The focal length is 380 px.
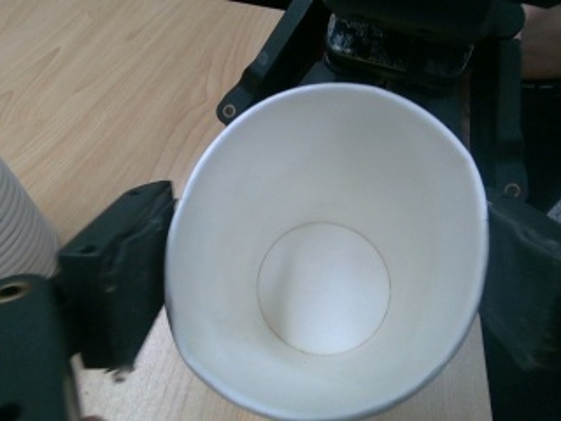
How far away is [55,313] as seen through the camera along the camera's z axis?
6.5 centimetres

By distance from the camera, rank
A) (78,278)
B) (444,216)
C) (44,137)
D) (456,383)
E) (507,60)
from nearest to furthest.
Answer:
(78,278) → (444,216) → (507,60) → (456,383) → (44,137)

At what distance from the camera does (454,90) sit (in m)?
0.134

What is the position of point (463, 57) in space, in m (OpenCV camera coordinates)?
(0.062, -0.052, 0.126)

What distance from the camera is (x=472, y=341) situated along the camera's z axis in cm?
22.0

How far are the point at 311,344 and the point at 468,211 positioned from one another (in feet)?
0.195

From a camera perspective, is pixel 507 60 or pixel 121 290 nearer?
pixel 121 290

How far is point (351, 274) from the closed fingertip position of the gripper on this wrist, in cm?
1.7

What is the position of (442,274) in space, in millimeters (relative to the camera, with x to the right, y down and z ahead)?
(40, 16, 92)

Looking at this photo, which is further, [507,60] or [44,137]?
[44,137]

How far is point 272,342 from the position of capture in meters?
0.107

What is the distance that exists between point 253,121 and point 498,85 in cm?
8.8

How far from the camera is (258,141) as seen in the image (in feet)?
0.320

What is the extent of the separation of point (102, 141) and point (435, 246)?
0.275m

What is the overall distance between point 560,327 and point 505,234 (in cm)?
2.0

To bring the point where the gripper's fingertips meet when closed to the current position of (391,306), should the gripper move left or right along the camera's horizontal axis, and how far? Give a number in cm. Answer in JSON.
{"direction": "right", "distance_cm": 2.0}

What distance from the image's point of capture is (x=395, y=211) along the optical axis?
4.13 inches

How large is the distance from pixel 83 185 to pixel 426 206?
24.7 cm

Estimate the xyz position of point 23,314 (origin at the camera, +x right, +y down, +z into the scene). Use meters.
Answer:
(-0.043, 0.017, 0.064)

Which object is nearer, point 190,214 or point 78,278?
point 78,278

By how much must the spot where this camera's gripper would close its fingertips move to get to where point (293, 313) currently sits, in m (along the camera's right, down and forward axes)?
(-0.009, 0.024, 0.005)

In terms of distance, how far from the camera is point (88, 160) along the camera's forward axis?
28.3cm

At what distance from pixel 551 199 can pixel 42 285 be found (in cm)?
47.2

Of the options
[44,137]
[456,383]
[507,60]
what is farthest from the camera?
[44,137]

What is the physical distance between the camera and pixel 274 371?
0.300 ft

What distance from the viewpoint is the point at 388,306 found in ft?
0.371

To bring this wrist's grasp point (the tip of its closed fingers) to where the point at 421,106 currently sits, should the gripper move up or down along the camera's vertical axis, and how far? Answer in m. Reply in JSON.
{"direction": "up", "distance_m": 0.045}
